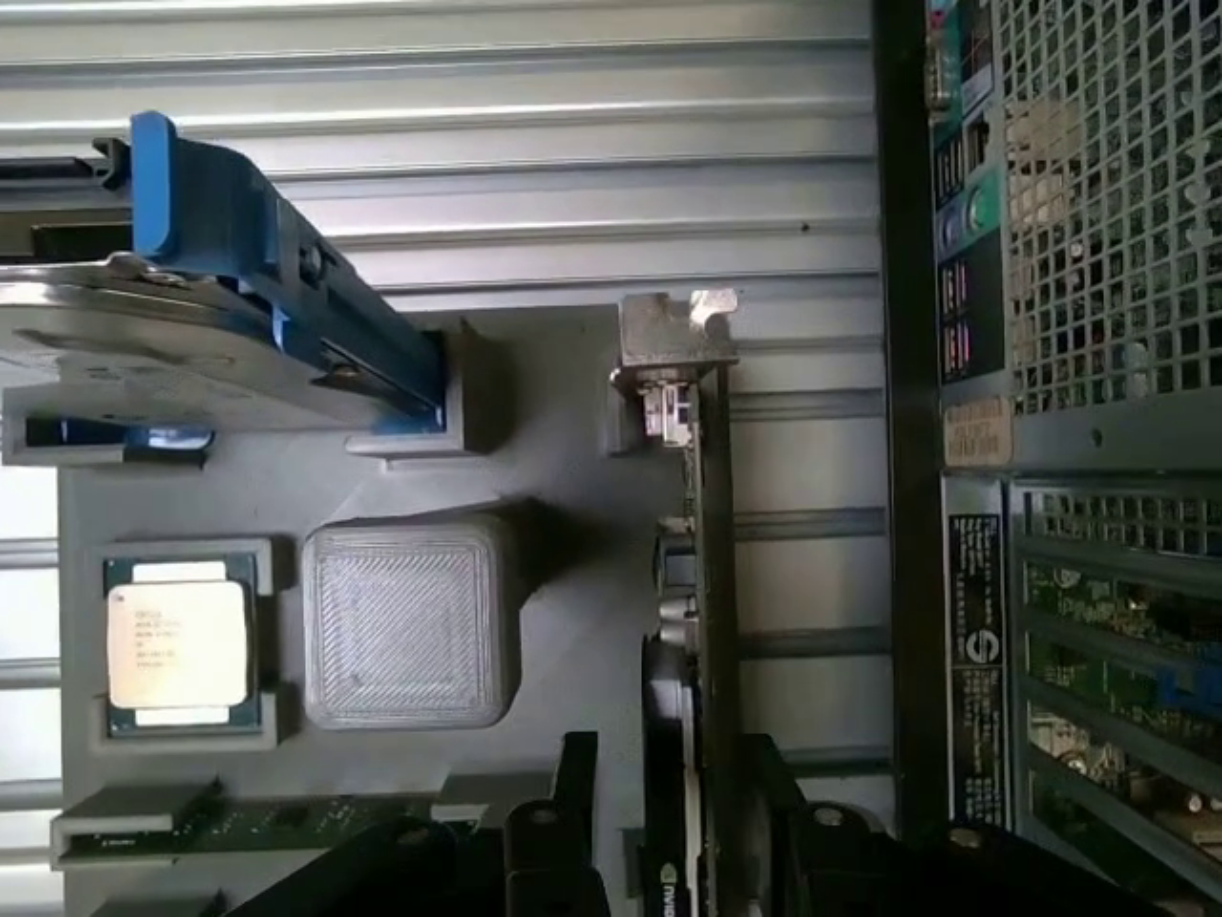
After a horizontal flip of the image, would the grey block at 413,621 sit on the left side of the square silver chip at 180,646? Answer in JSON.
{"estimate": "yes"}

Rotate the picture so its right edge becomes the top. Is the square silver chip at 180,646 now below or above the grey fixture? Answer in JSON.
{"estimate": "below"}

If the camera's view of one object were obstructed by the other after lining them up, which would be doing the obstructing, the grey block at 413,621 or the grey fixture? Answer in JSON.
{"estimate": "the grey block"}

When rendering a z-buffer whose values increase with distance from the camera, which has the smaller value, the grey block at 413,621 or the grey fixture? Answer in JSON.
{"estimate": "the grey block"}

